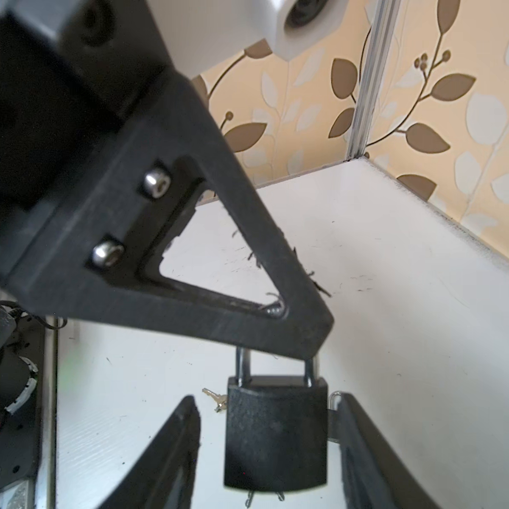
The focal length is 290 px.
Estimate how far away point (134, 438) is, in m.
0.32
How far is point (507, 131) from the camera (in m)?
0.48
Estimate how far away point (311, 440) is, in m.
0.09
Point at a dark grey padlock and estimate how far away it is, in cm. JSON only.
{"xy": [277, 407], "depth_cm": 8.4}
